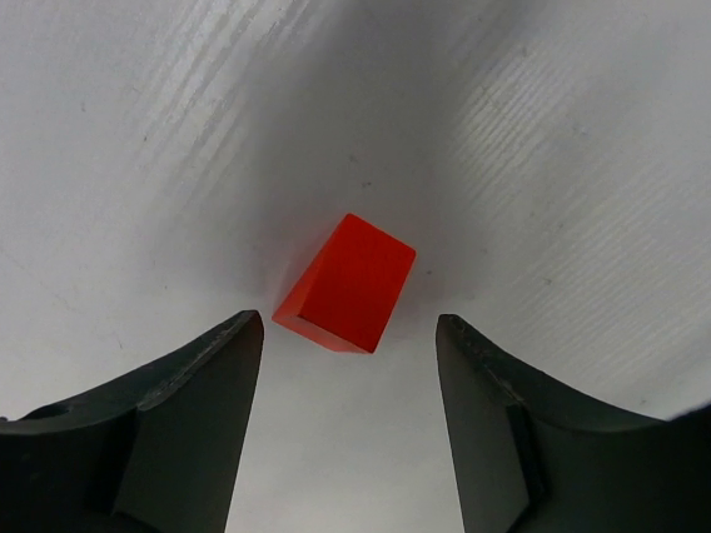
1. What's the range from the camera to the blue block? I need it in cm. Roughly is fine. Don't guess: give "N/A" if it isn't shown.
N/A
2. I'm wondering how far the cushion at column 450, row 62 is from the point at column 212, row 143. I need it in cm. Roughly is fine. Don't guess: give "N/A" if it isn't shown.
N/A
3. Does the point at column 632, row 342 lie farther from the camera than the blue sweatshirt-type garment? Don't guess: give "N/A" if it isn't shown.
N/A
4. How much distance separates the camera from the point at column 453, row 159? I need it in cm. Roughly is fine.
Approximately 13 centimeters.
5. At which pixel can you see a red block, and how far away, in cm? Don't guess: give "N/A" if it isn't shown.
column 353, row 279, 13 centimeters
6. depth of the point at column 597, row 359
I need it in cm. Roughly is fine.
Approximately 17 centimeters.
